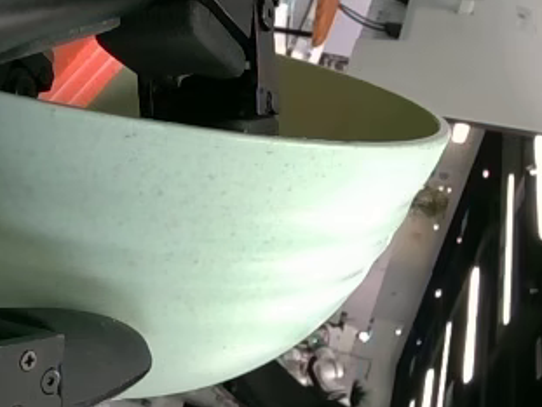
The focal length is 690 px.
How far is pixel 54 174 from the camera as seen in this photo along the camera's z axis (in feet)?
0.36

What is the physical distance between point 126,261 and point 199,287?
0.01 meters

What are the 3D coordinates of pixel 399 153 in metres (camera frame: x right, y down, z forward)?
(0.023, -0.009, 0.129)

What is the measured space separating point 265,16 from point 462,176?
21.769 ft

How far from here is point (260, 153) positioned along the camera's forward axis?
0.369ft

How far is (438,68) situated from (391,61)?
0.09m

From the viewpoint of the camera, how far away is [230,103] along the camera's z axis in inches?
5.65

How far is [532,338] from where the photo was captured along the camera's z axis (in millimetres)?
6344

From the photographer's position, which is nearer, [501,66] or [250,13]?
[250,13]

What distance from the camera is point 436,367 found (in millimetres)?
6721

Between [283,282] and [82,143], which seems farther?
[283,282]

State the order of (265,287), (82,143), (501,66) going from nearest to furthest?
(82,143) → (265,287) → (501,66)

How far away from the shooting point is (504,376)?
6.42m

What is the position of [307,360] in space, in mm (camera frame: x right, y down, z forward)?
(119, 542, 2404)

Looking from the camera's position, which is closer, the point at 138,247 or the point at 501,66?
the point at 138,247

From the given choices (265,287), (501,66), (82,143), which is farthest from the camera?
(501,66)

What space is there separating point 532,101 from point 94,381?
1.23 m

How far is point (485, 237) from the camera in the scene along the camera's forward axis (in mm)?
6597

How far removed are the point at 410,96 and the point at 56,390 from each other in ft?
3.92

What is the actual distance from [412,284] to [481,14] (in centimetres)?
544.0

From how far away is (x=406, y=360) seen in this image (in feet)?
22.53

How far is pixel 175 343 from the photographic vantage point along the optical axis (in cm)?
13.1

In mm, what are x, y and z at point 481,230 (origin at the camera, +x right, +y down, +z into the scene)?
(1920, 244, 6608)
